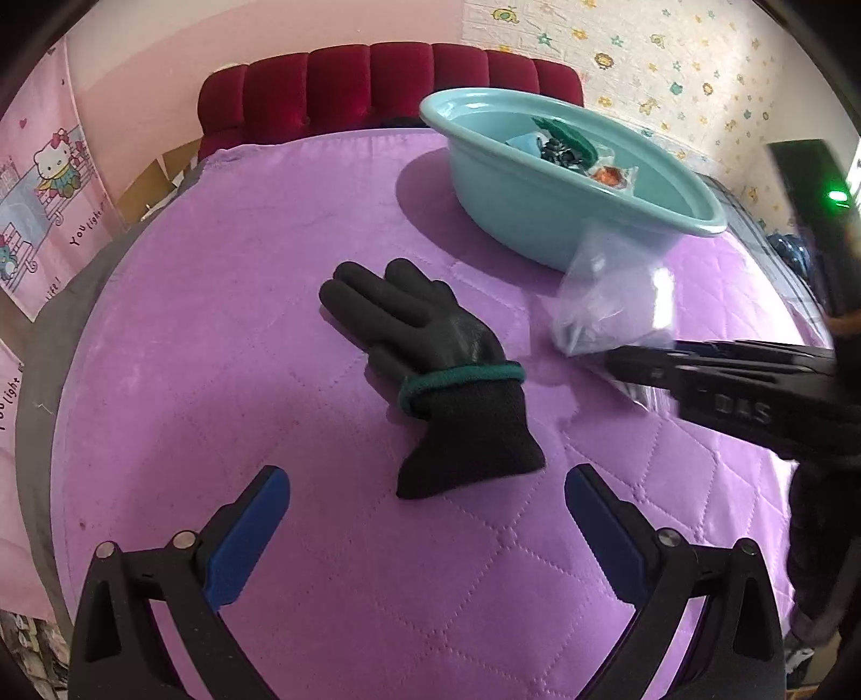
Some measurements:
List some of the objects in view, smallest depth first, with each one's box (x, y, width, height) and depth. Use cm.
black glove: [320, 259, 225, 240], 13.0 cm
light blue plastic basin: [420, 88, 307, 183], 17.2 cm

